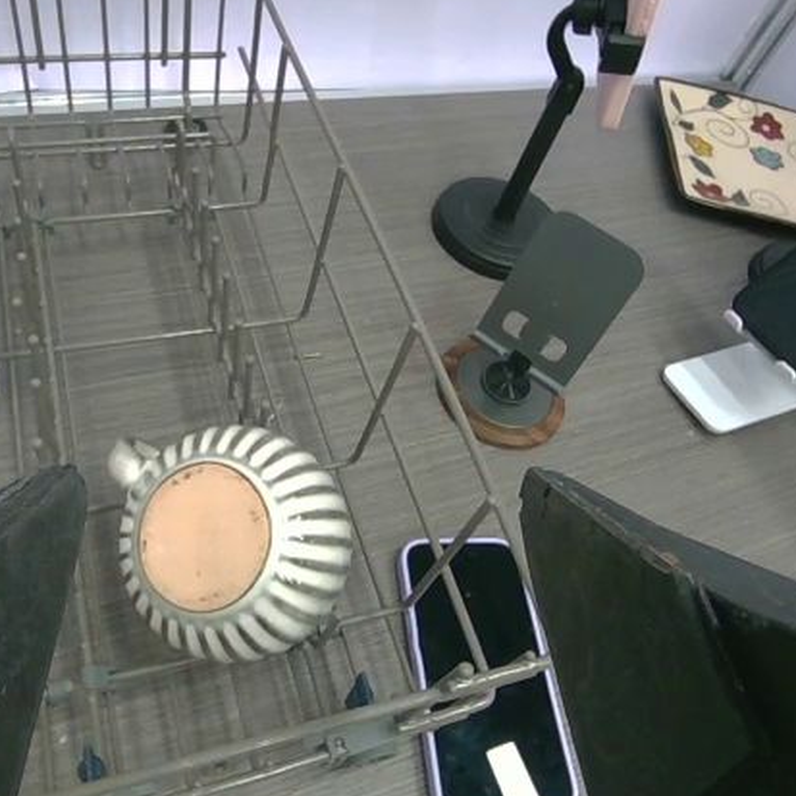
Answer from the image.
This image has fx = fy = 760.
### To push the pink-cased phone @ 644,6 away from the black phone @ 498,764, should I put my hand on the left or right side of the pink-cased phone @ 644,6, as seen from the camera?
left

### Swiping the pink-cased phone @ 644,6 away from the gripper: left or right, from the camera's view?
right

